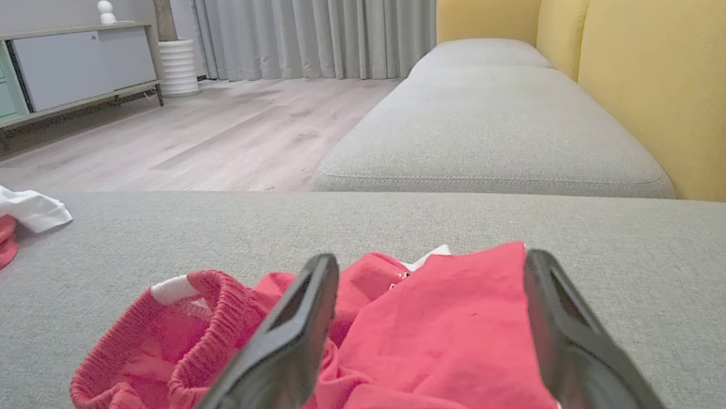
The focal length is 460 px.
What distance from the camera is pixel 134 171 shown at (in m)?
1.929

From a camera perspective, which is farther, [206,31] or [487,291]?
[206,31]

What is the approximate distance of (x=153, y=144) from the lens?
7.519ft

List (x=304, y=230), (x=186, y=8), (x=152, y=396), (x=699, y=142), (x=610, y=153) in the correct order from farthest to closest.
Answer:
(x=186, y=8), (x=610, y=153), (x=699, y=142), (x=304, y=230), (x=152, y=396)

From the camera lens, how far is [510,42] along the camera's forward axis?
2451 millimetres

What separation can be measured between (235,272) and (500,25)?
8.860 feet

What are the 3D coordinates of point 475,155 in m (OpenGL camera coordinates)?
(0.174, 0.075, -0.703)

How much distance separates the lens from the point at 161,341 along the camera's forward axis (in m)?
0.241

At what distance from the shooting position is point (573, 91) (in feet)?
3.673

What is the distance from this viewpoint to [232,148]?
2.157 m

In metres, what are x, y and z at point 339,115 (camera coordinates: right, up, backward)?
(-0.124, 0.497, -2.667)

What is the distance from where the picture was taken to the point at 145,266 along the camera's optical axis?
0.383 meters

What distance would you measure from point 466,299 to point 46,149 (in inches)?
103.65

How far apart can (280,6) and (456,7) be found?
167.7cm

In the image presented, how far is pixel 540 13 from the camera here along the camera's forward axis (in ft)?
8.084

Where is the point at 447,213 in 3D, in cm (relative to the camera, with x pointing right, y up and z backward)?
(8.2, -0.9, -43.9)

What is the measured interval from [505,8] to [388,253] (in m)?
2.655

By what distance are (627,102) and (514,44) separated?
61.59 inches

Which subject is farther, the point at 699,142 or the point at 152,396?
the point at 699,142

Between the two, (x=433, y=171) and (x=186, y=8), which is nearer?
(x=433, y=171)

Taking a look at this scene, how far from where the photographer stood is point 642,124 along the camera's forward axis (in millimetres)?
825

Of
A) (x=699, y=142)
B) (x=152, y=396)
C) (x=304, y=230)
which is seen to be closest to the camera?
(x=152, y=396)
